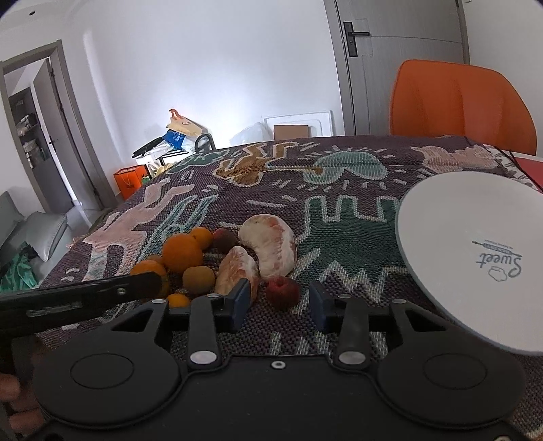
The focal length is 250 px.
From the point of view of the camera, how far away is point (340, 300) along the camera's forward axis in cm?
9.3

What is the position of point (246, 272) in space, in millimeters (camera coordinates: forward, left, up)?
(195, 25, -38)

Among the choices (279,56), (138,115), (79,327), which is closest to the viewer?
(79,327)

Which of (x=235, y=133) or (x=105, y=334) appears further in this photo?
(x=235, y=133)

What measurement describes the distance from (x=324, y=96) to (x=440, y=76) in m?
1.05

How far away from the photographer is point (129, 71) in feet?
5.36

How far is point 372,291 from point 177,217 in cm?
25.7

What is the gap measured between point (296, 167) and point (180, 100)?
5.960ft

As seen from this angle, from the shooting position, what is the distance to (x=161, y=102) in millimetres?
1782

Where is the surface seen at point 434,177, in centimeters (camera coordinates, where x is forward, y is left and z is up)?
(21.3, -15.4, 4.6)

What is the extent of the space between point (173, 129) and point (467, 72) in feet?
6.13

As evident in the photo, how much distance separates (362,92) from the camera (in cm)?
137.6

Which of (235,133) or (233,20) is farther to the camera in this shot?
(235,133)

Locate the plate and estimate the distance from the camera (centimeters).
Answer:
(451, 237), 18.5 centimeters

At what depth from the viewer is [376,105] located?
54.99 inches

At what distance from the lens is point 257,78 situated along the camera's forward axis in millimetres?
1507

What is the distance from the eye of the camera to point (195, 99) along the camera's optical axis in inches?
67.07

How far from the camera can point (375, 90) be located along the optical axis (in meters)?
1.34

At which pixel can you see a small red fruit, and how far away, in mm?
(282, 292), 175 mm
